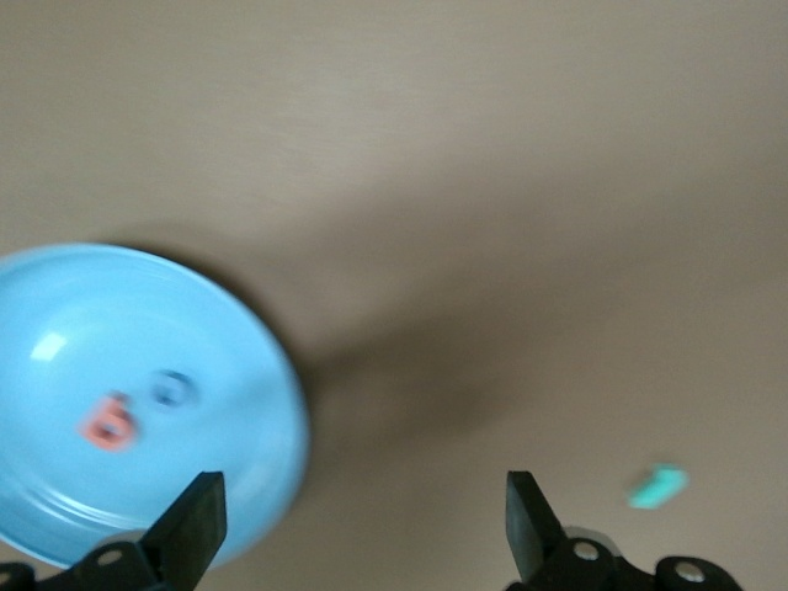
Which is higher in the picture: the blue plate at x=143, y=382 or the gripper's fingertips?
the blue plate at x=143, y=382

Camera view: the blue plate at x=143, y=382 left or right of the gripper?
left

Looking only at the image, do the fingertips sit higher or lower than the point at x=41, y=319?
lower

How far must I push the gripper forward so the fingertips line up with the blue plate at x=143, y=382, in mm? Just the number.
105

